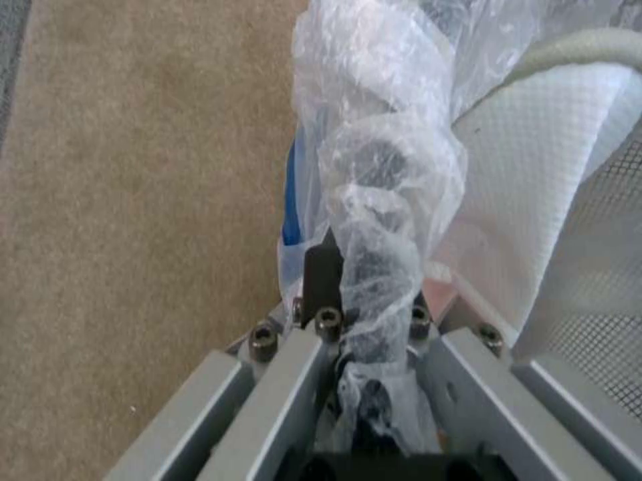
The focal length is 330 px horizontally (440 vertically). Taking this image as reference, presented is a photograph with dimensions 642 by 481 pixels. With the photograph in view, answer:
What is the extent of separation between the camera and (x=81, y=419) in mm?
311

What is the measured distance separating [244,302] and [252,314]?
1.4 centimetres

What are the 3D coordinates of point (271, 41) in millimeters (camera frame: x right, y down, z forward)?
(-67, -209, 446)

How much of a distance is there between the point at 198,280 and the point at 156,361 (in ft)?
0.24

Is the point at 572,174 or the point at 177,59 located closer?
the point at 572,174

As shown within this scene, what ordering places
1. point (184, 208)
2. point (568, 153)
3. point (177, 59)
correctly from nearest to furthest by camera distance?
point (568, 153)
point (184, 208)
point (177, 59)

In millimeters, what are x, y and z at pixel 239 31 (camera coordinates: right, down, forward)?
(-109, -216, 441)

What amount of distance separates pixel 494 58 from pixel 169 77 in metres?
0.39

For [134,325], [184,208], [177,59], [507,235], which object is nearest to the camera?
[507,235]

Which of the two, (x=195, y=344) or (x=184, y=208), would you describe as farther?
(x=184, y=208)

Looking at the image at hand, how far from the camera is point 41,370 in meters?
0.32

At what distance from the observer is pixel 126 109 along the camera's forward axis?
0.39 meters

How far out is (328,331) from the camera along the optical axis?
0.10 meters

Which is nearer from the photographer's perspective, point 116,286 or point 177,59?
point 116,286

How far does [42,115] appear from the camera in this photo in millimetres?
370

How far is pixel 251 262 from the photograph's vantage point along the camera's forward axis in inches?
14.62

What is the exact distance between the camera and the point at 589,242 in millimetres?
214

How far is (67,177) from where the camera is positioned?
35.9cm

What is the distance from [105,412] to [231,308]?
5.48 inches

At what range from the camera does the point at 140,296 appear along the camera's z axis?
0.34 metres

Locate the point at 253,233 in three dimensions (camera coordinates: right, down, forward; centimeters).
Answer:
(-7.7, -0.8, 38.0)

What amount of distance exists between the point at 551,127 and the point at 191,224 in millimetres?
336

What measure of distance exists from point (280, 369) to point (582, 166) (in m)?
0.16
